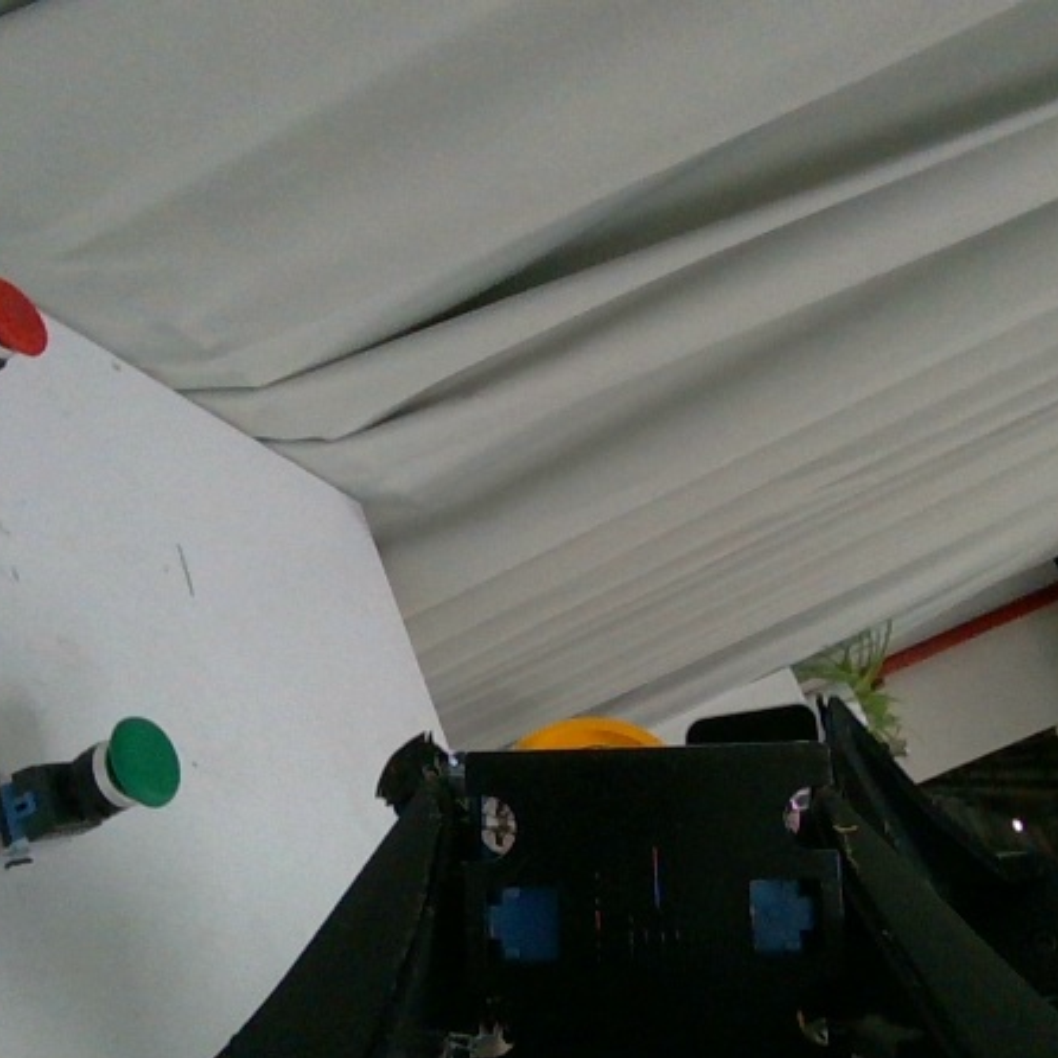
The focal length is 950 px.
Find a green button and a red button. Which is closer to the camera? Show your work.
Green button: at (141, 753), depth: about 37.8 cm
Red button: at (3, 309), depth: about 41.9 cm
Comparison: 37.8 < 41.9
Answer: green button
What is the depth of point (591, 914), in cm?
8.4
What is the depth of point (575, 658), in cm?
153.5
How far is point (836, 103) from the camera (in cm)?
64.7
